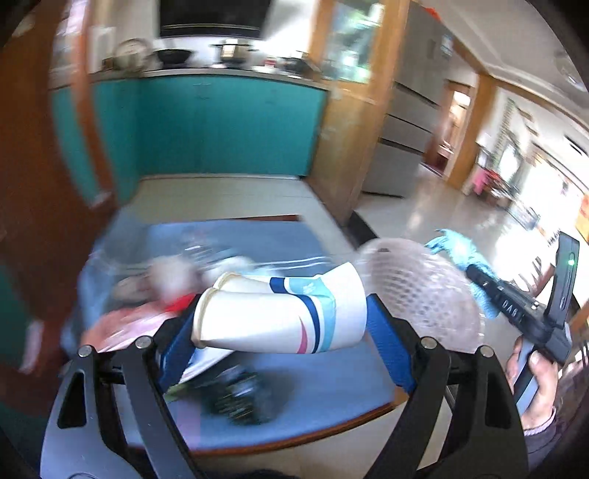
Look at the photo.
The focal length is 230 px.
Prompt: At what distance from the camera does the cup located at column 280, row 316 appear? [m]
Response: The z-distance from the camera to the cup located at column 280, row 316 is 0.103 m.

Prompt: Is pixel column 466, row 179 further away from the camera than pixel column 338, row 273? Yes or no?
Response: yes

Prompt: need distance pixel column 466, row 179 to the cup located at column 280, row 316
[m]
Response: The straight-line distance between pixel column 466, row 179 and the cup located at column 280, row 316 is 4.483 m.

